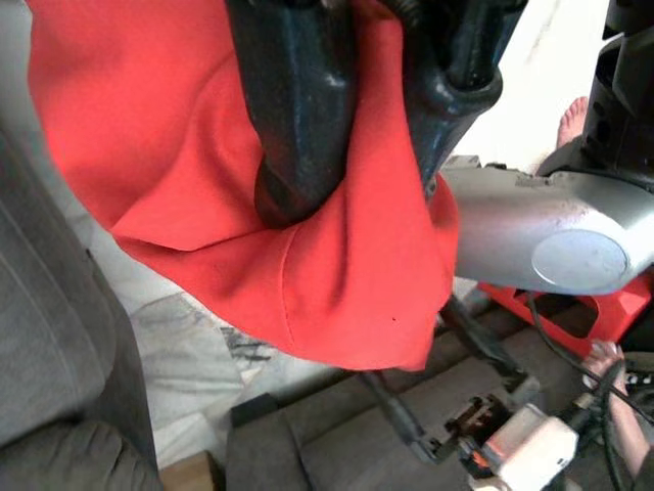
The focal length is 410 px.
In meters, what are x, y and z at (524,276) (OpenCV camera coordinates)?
(0.135, 0.021, 0.280)

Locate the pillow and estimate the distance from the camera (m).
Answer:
(183, 183), 0.091 m

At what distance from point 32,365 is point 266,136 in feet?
1.508

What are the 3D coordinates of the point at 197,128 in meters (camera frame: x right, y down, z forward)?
(-0.029, -0.026, 0.087)

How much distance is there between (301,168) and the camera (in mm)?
62

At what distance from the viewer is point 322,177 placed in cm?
6.4

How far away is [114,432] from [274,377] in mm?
787

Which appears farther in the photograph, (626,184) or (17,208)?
(17,208)

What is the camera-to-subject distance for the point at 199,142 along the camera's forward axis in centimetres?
8.8

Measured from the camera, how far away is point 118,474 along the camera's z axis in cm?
41.7

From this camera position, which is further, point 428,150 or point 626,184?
point 626,184

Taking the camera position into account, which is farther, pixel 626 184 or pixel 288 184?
pixel 626 184

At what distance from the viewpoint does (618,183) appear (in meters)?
0.249

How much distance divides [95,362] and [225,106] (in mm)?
491

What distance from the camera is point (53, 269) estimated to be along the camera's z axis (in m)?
0.429

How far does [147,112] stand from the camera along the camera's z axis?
0.104 m

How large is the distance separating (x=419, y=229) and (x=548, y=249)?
236 mm

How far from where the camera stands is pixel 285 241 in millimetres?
76
